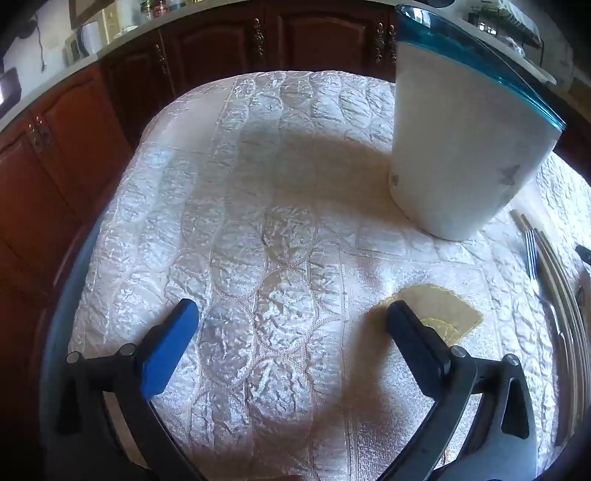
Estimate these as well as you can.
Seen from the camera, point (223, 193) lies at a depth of fourteen centimetres.
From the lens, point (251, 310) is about ten centimetres away.
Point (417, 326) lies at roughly eight centimetres from the camera.
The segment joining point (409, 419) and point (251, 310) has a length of nine centimetres.
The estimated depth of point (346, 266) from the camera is twelve centimetres.
